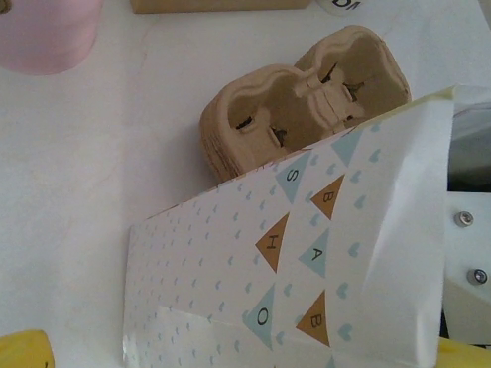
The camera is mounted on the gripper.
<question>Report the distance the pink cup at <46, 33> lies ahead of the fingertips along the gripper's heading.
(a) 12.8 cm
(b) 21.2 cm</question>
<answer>b</answer>
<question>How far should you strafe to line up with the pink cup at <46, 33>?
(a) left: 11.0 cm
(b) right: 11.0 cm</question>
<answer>a</answer>
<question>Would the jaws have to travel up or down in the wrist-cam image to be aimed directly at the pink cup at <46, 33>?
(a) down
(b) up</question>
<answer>b</answer>
